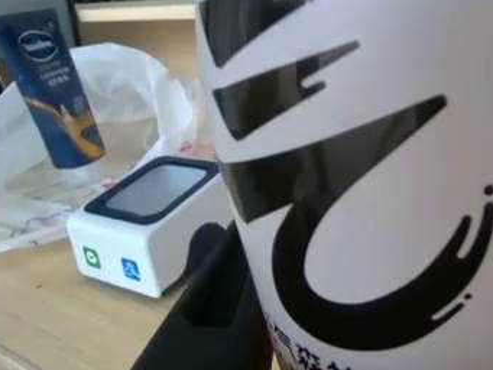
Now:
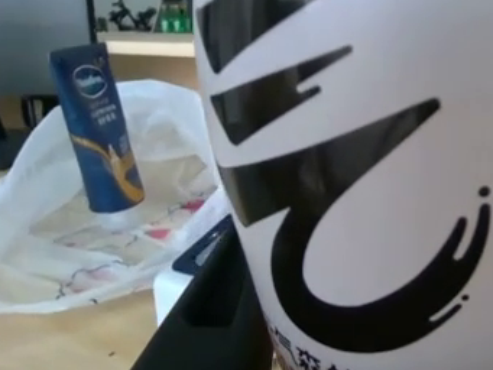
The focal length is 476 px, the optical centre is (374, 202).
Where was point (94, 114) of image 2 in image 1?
[44, 76]
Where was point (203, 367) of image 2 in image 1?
on the gripper
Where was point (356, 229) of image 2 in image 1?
moved
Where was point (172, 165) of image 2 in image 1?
[141, 126]
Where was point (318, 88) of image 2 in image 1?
moved
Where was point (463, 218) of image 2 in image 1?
moved
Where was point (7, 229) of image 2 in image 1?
out of view
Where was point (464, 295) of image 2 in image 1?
moved
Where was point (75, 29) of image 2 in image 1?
out of view
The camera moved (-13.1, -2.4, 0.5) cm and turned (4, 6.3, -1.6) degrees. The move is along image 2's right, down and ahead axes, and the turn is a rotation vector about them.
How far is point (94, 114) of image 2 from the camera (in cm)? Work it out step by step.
Same point in image 1: (44, 76)
Lens distortion: small
With the camera's turn undone = (44, 76) rotated by (-4, -6.3, 1.6) degrees = (-30, 91)
Disparity in x = -30 - 94 = -124 px
Pixels from centre = -30 - 374 = -404 px
Depth = (focal length · move right - pixels from centre · move ahead) / disparity = (476 · (-13.1) - (-404) · 0.5) / (-124) = (-6235.6 - (-202)) / (-124) = -6033.6 / (-124) = 48.7 cm
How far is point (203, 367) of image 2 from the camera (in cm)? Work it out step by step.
Same point in image 1: it moves with the camera, so can't triangulate
Estimated depth ≈ 7.2 cm
